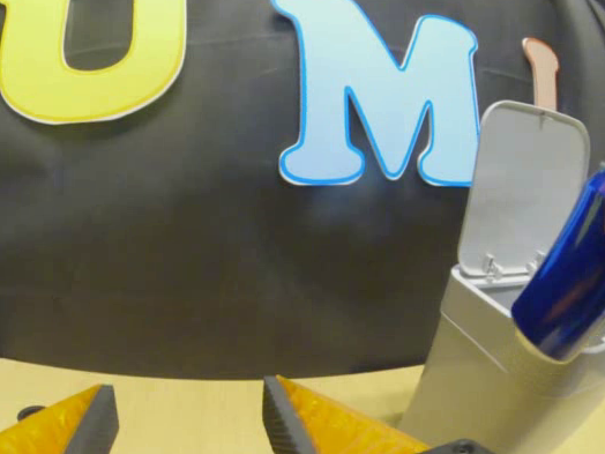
- closer to camera: the spot at (454, 180) or the spot at (223, 104)?
- The spot at (454, 180) and the spot at (223, 104) differ in depth, and the closer of them is the spot at (223, 104).
- closer to camera: the spot at (180, 163) or the spot at (473, 329)?
- The spot at (180, 163) and the spot at (473, 329) differ in depth, and the closer of them is the spot at (473, 329).
- Give me the depth of the spot at (401, 171). In metres, please.
- The spot at (401, 171) appears at a camera distance of 0.561 m.
